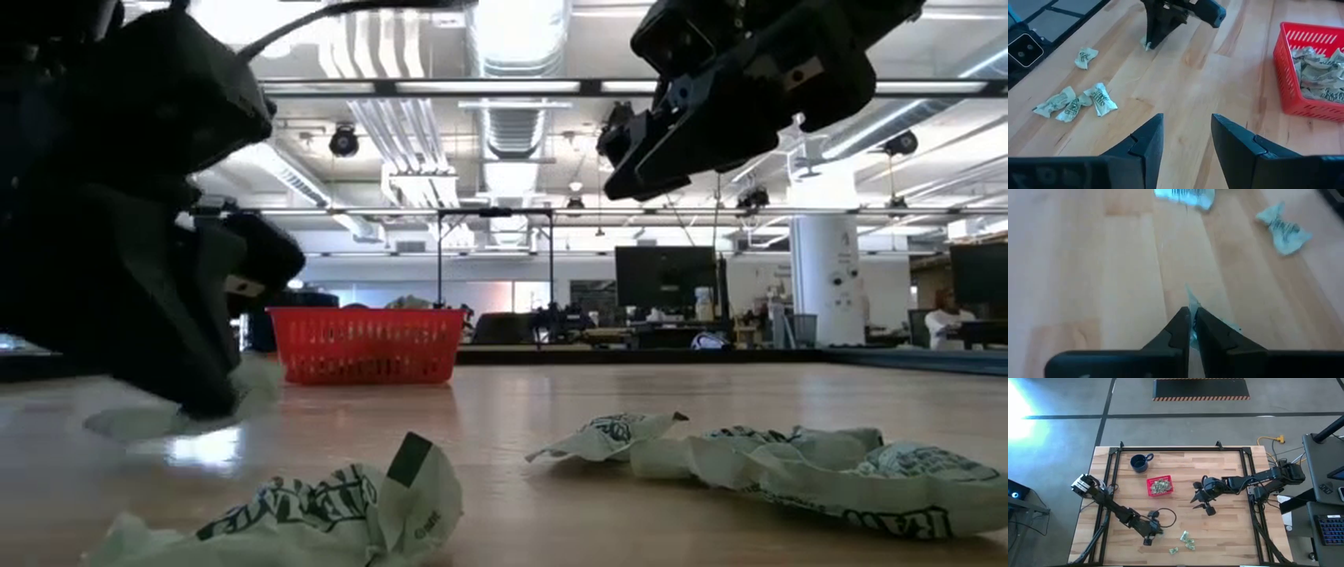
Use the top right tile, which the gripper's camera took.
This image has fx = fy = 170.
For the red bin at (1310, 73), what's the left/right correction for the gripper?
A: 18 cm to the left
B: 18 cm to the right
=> B
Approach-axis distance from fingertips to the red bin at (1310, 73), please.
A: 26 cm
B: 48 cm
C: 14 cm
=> C
